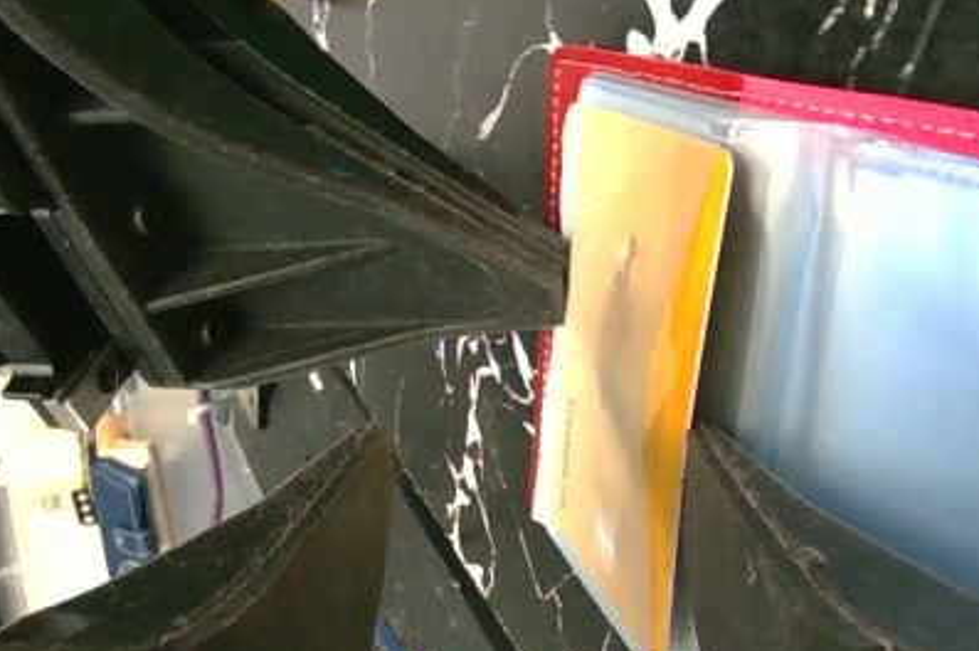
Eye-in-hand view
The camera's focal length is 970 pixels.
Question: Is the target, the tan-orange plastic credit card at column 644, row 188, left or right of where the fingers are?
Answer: Right.

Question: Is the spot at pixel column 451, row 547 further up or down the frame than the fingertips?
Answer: Down.

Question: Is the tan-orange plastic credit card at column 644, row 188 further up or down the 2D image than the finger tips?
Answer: Up.

